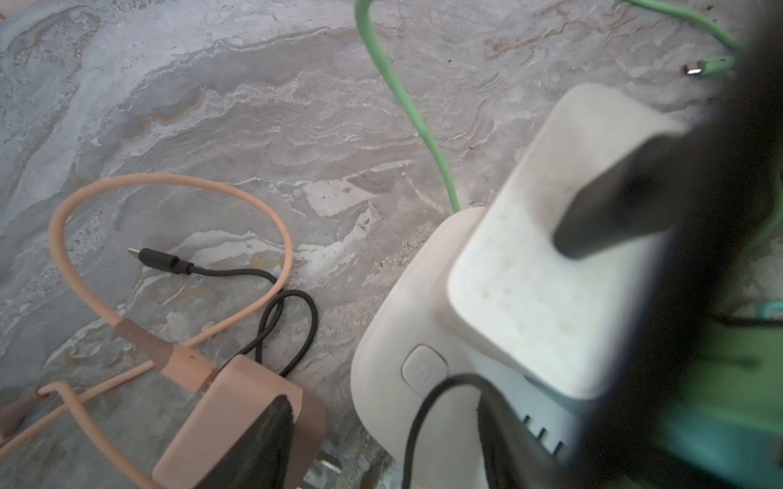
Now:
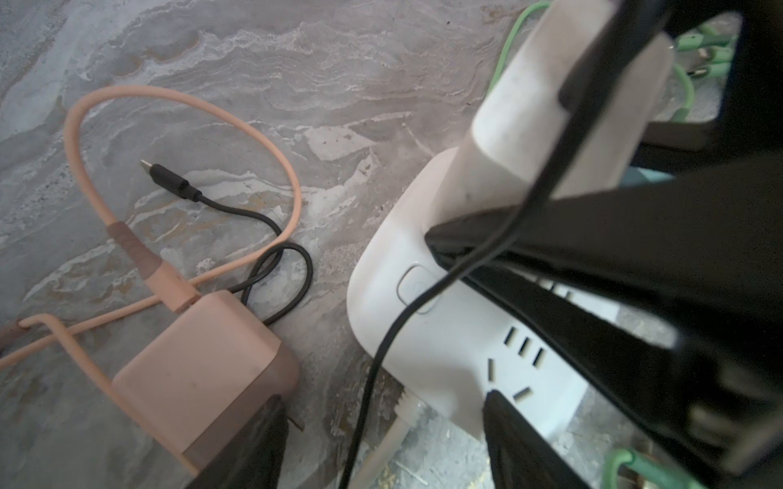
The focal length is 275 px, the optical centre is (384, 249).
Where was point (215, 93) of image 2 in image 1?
[217, 152]
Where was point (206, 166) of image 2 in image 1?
[208, 227]
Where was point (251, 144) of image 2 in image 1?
[251, 202]
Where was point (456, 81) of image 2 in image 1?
[458, 124]
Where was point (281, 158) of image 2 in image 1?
[279, 223]
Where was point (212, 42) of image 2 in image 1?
[213, 99]
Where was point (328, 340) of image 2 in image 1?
[329, 404]
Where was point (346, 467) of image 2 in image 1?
out of view
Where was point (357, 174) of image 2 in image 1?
[356, 229]
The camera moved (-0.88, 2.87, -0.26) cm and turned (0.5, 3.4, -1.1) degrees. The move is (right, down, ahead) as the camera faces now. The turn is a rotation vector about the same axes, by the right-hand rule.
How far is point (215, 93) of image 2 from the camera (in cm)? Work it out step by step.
Match in image 1: (217, 152)
Lens distortion: small, but non-square pixels can throw off triangulation
Estimated depth ≈ 15.1 cm
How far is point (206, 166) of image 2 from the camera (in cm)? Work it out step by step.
Match in image 1: (208, 227)
Lens distortion: small
Corrected for the turn = (208, 227) rotated by (-0.5, -3.4, 1.1) degrees = (185, 225)
Parallax in y = 225 - 166 = 59 px
Pixels from centre = 225 - 249 = -24 px
Depth = (focal length × move down - pixels from centre × move ahead) / parallax = (275 × 2.87 - (-24) × (-0.26)) / 59 = (789.25 - 6.24) / 59 = 783.01 / 59 = 13.3 cm
